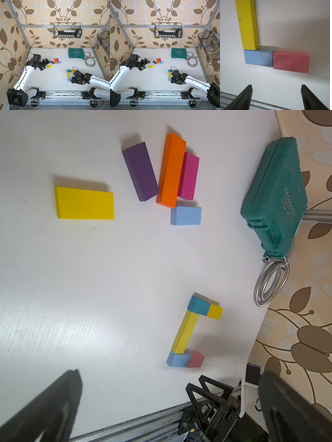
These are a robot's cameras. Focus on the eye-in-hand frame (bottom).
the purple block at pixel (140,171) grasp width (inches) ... 1.2
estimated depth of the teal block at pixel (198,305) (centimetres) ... 39.5
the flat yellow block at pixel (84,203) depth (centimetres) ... 20.5
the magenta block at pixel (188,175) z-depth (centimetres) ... 28.8
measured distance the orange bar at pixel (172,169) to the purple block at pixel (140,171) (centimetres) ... 5.2
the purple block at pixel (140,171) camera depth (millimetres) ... 239
